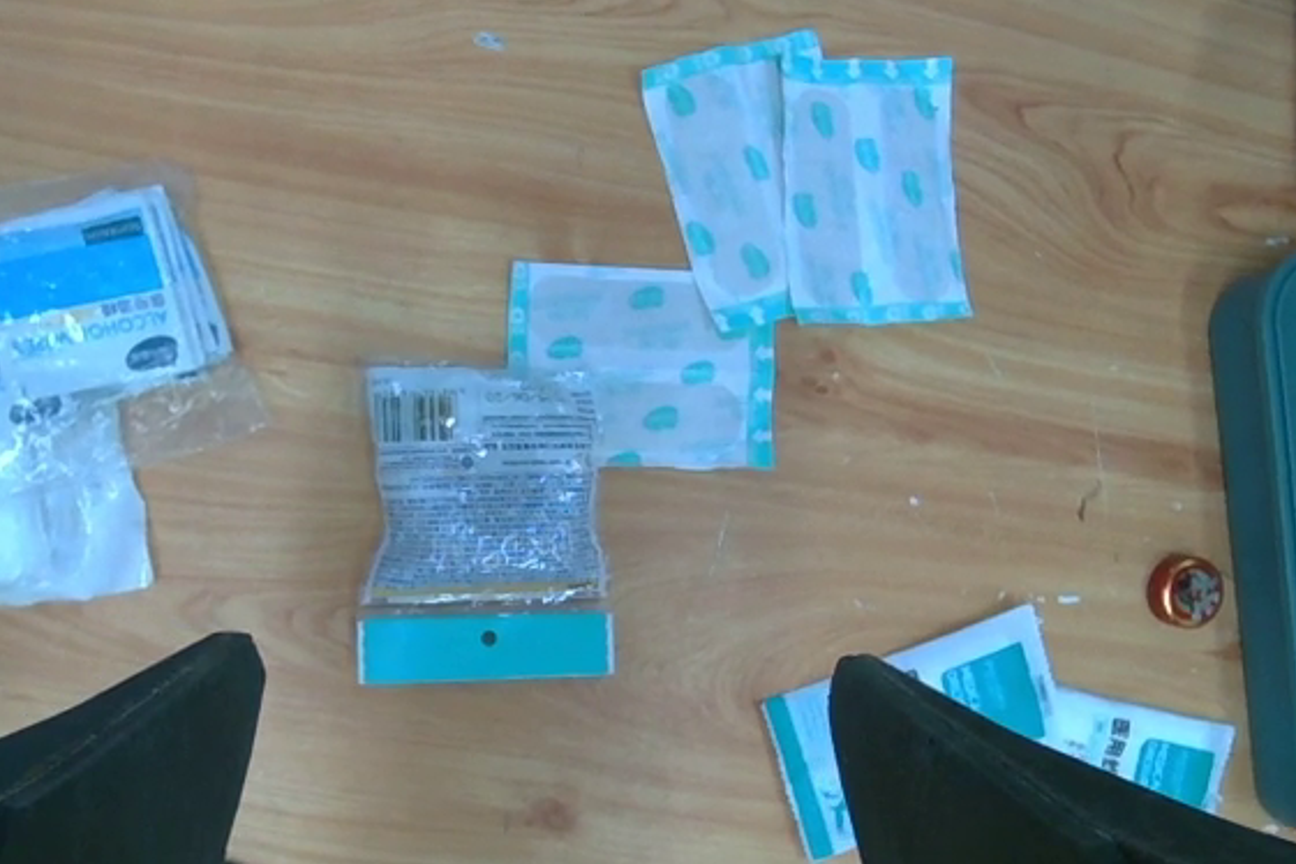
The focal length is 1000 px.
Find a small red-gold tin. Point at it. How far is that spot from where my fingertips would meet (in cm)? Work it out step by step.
Where the fingertips would meet: pixel (539, 666), depth: about 14.9 cm
Small red-gold tin: pixel (1183, 587), depth: about 35.2 cm
Ahead = object depth - fingertip depth = 35.2 - 14.9 = 20.3 cm
Right of the fingertips: about 22.9 cm
Down from the fingertips: about -0.2 cm
Distance = sqrt(ahead^2 + right^2 + down^2) = sqrt(20.3^2 + 22.9^2 + (-0.2)^2) = 30.6 cm
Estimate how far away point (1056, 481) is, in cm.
34.9
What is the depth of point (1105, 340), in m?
0.349
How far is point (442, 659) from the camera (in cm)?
30.8
